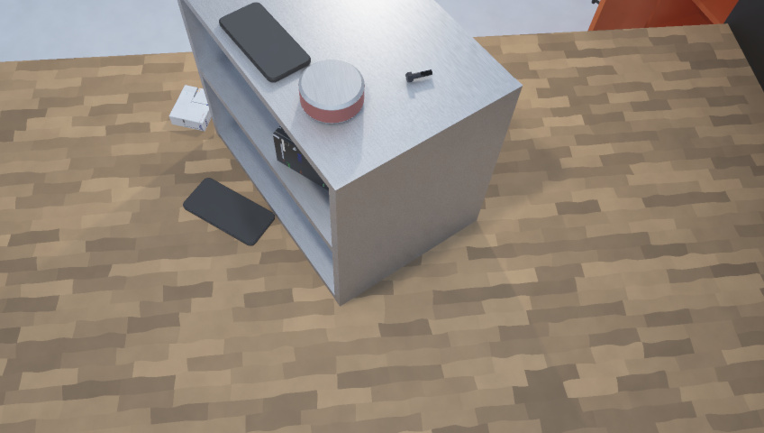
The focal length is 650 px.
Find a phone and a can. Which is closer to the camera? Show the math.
Phone: pixel (229, 211), depth ≈ 118.3 cm
Can: pixel (331, 91), depth ≈ 81.8 cm
Comparison: 81.8 < 118.3
Closer to the camera: can
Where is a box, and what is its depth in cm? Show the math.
Position in the image: (191, 109)
Endpoints: (175, 103), (209, 111)
Size in the image = sqrt((209 - 175)^2 + (111 - 103)^2) = 35 px
Actual size ≈ 7.1 cm
Distance = focal length * actual size / size in the image = 650 * 7.1 / 35 = 131.9 cm
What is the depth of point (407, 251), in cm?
110.4
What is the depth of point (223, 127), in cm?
125.8
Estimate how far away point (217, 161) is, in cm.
124.6
